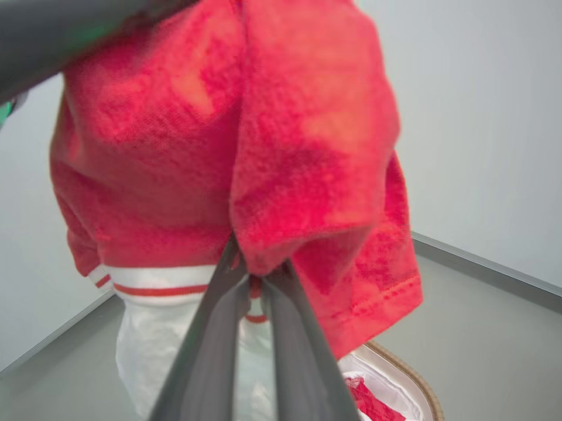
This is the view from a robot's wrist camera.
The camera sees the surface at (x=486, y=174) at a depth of 52.6cm.
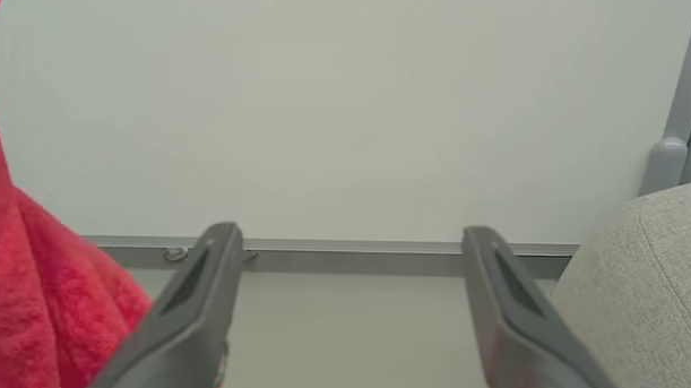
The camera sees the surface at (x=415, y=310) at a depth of 75.1cm.
